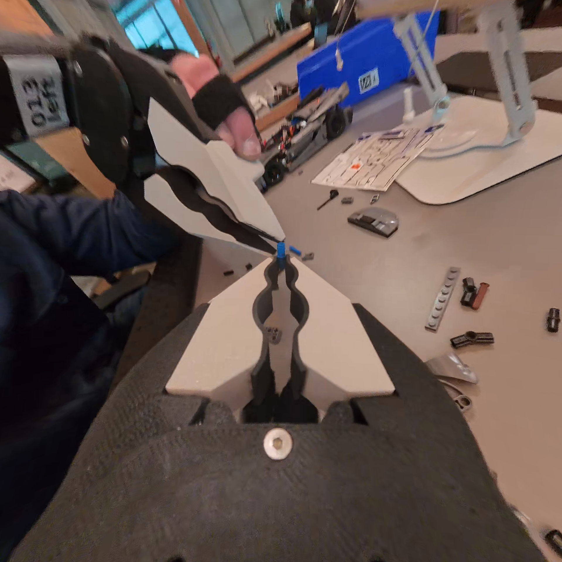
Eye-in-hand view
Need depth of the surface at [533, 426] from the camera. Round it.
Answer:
13 cm
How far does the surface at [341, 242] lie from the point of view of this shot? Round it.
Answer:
29 cm
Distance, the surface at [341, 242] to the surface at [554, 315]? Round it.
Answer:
19 cm
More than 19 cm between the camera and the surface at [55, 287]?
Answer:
yes
